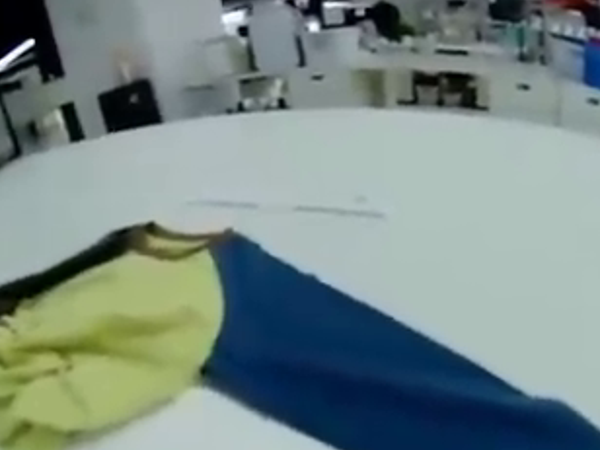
- Determine the distance from the point at (534, 98) to the point at (0, 400).
a: 2357 millimeters b: 788 millimeters c: 4078 millimeters d: 1363 millimeters
- a
- Which object, the point at (326, 43) or the point at (189, 343), has more distance to the camera?
a: the point at (326, 43) b: the point at (189, 343)
- a
- Figure out whether the point at (0, 400) or the point at (534, 98) is nearer the camera.
a: the point at (0, 400) b: the point at (534, 98)
- a
- Depth to the blue sleeve near (433, 396), please.
a: 233 millimeters b: 149 millimeters
- a
- Distance from the point at (110, 47) to the point at (382, 195)?
a: 2771 millimeters b: 6089 millimeters c: 574 millimeters d: 1261 millimeters
- a
